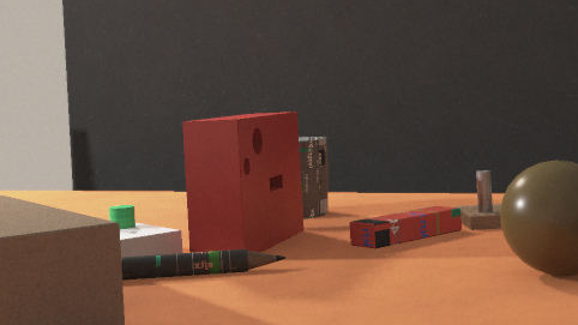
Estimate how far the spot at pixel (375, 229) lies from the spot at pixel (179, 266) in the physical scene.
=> ~0.13 m
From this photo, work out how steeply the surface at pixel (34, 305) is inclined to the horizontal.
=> ~90 degrees
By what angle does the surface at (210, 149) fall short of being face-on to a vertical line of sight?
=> ~90 degrees
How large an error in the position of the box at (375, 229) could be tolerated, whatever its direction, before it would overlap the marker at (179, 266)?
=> ~0.07 m
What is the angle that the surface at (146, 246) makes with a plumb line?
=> ~0 degrees
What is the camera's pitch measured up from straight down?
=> ~85 degrees
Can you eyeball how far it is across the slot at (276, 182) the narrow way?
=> ~0.01 m
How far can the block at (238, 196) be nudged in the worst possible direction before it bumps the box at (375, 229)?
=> ~0.05 m
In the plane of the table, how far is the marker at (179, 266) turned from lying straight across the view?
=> ~6 degrees
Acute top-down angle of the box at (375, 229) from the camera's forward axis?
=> ~49 degrees
